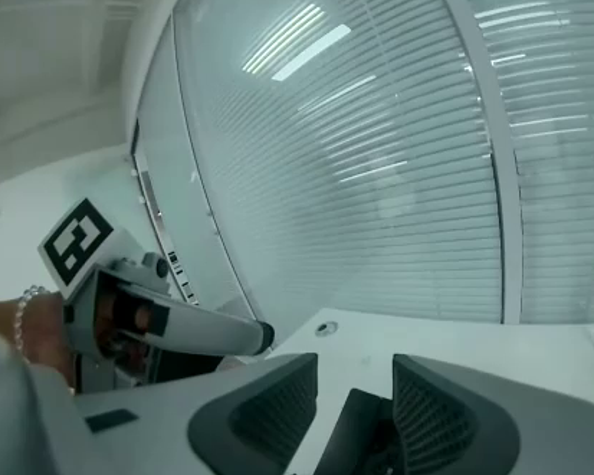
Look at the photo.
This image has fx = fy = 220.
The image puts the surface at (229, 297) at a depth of 123.0cm.
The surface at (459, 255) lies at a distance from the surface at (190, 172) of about 123.0cm.
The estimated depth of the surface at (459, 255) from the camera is 37.3cm.
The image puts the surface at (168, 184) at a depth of 142.3cm.
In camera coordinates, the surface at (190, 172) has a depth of 112.6cm.
